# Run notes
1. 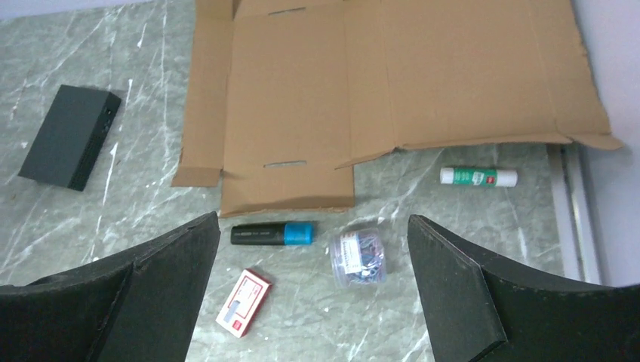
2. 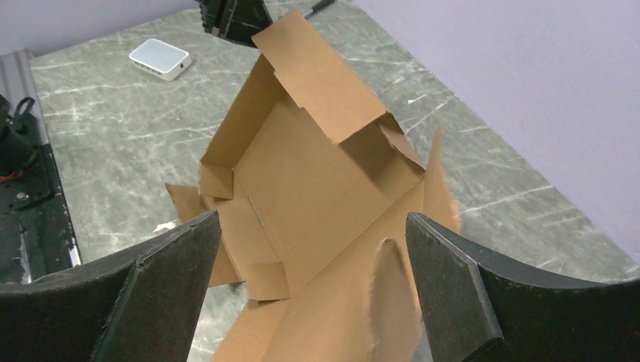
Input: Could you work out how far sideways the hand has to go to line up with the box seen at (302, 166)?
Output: left 2.8 cm
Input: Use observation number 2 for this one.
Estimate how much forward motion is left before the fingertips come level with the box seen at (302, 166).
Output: ~22.3 cm
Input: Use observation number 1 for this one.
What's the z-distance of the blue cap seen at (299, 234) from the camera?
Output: ~39.3 cm
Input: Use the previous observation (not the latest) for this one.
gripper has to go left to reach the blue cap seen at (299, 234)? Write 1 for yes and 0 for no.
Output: 1
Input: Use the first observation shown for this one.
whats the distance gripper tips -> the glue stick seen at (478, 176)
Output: ~29.0 cm
